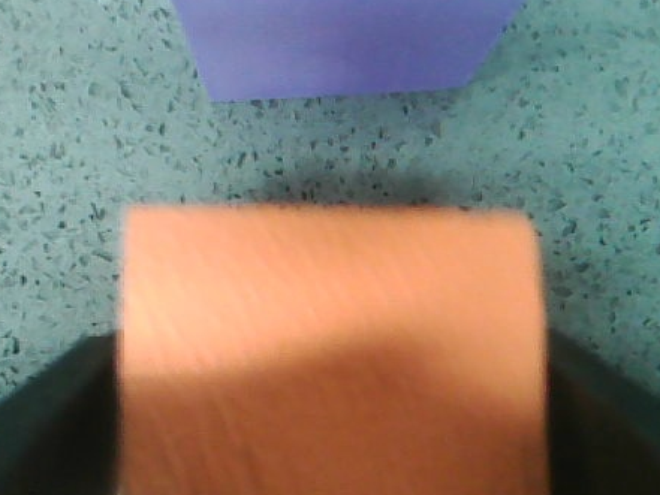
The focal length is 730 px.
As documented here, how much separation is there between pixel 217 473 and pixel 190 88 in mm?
101

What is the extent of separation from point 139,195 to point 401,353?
8.9cm

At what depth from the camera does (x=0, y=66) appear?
0.169m

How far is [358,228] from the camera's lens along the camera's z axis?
10.5cm

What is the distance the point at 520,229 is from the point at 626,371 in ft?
0.252

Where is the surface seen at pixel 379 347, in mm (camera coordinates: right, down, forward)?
(7, 14, 100)

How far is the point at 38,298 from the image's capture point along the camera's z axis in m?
0.164

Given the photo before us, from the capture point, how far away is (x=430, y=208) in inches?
6.63

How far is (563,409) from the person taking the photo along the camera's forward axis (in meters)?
0.098

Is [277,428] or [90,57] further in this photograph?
[90,57]

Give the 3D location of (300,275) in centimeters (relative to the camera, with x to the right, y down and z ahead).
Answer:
(-0.4, 0.4, 10.3)

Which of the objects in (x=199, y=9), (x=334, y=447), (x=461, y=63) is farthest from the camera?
(x=461, y=63)

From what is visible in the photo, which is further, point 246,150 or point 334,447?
point 246,150

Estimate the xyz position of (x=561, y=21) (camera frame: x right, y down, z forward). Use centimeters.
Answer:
(5.5, -5.4, 17.5)

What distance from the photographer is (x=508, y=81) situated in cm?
17.3

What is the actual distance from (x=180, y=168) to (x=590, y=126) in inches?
3.78

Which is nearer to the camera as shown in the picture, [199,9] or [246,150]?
[199,9]

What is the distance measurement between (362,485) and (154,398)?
2.9cm

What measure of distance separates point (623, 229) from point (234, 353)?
4.24 inches

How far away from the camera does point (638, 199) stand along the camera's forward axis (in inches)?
6.72

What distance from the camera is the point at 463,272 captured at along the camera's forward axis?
10.3 centimetres

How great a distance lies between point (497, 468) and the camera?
9.8 cm

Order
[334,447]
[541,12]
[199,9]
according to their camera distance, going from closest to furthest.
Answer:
[334,447]
[199,9]
[541,12]
